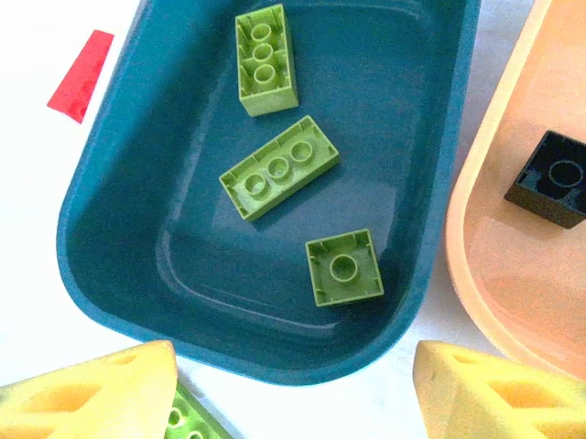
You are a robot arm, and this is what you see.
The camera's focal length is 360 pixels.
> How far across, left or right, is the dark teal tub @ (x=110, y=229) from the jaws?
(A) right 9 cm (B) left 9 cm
B
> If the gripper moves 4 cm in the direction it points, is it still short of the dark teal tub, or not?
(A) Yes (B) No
A
